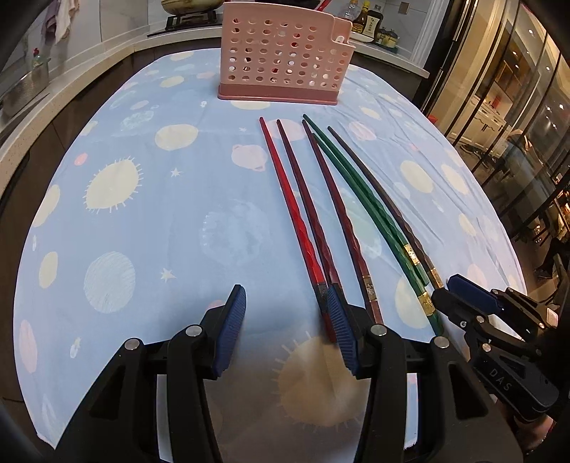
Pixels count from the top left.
Which is closer to where the photo was taken from, point 245,412 or point 278,131?
Point 245,412

Estimate depth: point 236,104.
About 253 mm

Say how far point 160,115 is from point 338,384.
About 333 mm

What is the Euclidean distance between point 244,365 and point 347,109?
About 351 mm

What distance separates point 236,104 from point 245,412?
About 320 mm

